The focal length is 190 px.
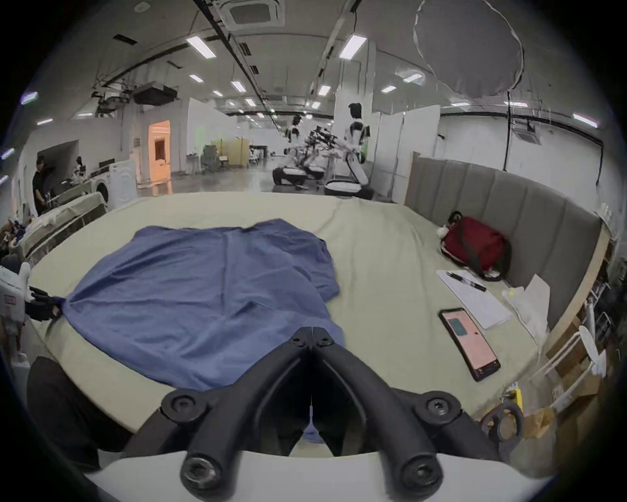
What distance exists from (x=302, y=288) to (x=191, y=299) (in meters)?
0.20

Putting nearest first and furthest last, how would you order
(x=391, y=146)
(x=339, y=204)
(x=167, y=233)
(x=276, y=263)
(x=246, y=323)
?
(x=246, y=323) < (x=276, y=263) < (x=167, y=233) < (x=339, y=204) < (x=391, y=146)

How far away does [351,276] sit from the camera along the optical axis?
0.39m

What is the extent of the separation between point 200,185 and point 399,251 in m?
5.03

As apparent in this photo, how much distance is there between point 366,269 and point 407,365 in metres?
0.24

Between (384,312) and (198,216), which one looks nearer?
(384,312)

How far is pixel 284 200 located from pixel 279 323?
772 millimetres

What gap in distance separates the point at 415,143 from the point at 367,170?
1805 millimetres

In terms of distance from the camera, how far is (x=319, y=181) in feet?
14.57

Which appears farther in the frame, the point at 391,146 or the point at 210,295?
the point at 391,146

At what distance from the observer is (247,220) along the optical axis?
63.1 centimetres

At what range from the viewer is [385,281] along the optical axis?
0.39 meters

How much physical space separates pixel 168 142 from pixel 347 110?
21.322 feet

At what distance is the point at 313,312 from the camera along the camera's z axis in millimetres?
276

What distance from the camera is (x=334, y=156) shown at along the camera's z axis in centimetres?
346.7

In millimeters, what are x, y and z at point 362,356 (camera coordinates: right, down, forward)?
(70, 149, 229)

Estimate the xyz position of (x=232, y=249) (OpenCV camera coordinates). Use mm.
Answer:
(-194, -3, 416)

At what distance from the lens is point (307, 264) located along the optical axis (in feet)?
1.27

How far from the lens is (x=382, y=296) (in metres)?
0.34

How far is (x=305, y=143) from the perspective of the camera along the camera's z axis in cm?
341.1

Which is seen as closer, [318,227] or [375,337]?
[375,337]

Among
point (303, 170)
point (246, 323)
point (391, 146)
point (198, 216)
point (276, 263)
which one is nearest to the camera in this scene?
point (246, 323)

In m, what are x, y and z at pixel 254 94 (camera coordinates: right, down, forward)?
(-2.401, -6.344, 5.471)
